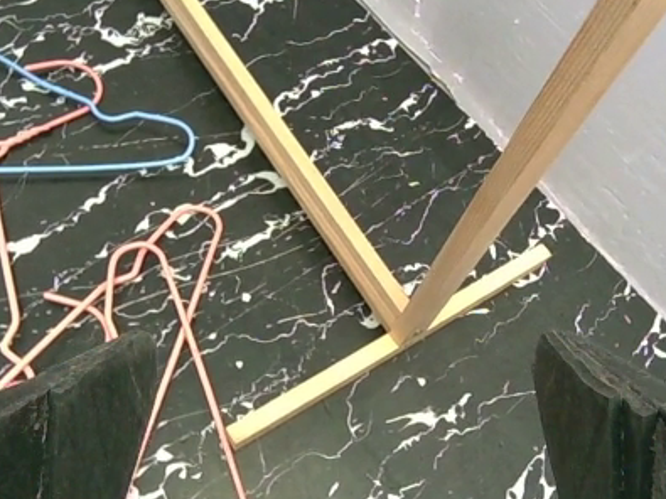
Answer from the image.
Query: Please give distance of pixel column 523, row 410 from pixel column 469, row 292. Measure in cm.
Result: Best guess: 9.2cm.
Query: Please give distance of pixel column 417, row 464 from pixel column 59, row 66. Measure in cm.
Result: Best guess: 40.5cm.
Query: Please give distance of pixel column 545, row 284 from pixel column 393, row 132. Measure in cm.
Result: Best guess: 17.7cm.
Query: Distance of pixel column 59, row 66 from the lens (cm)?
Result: Somewhere near 53.6cm.
